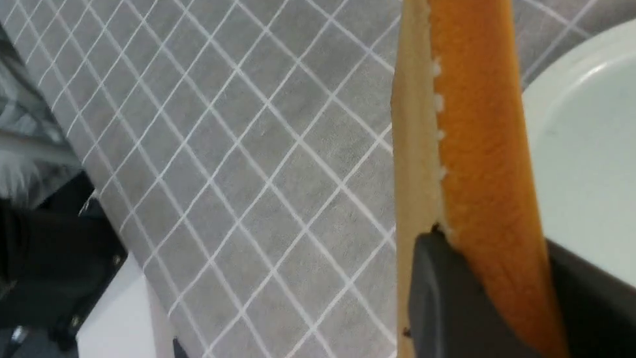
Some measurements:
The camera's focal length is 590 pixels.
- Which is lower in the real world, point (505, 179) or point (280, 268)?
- Point (280, 268) is lower.
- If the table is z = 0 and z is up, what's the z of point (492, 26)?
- It's 9.8 inches up.
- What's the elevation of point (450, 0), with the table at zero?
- Its height is 10.0 inches.
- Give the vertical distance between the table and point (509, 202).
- Its height is 9.8 inches.
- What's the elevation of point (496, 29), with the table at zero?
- It's 9.8 inches up.
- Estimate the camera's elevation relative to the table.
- The camera is at 13.5 inches.
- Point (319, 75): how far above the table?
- Its height is 0.0 inches.
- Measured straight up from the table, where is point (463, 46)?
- It's 9.9 inches up.
